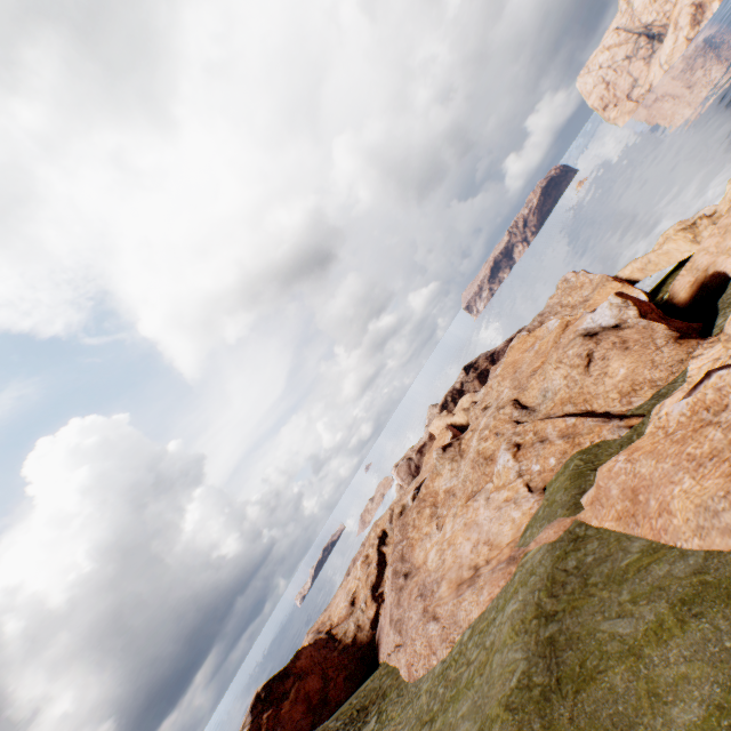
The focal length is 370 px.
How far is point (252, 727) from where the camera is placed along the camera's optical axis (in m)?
33.7

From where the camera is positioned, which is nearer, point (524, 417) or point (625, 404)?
point (625, 404)

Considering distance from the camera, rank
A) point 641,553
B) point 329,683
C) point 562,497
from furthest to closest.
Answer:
point 329,683, point 562,497, point 641,553

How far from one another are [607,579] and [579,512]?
5.31 metres

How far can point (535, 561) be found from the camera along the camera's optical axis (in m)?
17.8

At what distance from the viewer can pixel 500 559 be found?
77.2ft

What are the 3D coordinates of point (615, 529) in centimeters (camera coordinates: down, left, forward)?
(657, -1000, 1464)

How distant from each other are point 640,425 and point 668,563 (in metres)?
12.1

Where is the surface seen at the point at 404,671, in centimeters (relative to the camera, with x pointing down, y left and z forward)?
(2109, -272, 2523)

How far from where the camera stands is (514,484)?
2780 cm

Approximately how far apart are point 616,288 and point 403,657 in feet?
163

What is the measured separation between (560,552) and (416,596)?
744 inches

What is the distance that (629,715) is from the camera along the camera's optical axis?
8406 millimetres

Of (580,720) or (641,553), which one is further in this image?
(641,553)

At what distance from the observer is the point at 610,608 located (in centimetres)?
1154

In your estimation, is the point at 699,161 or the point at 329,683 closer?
the point at 329,683

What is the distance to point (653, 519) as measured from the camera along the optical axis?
1248cm

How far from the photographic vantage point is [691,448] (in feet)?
40.0

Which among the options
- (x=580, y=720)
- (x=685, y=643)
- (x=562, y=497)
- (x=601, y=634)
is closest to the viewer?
(x=685, y=643)

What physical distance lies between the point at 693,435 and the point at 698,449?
2.37ft

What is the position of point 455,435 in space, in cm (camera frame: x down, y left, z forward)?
(1330, -1697, 6919)

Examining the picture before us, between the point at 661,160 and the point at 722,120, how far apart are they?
18.0 metres

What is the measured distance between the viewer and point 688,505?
11.2 meters
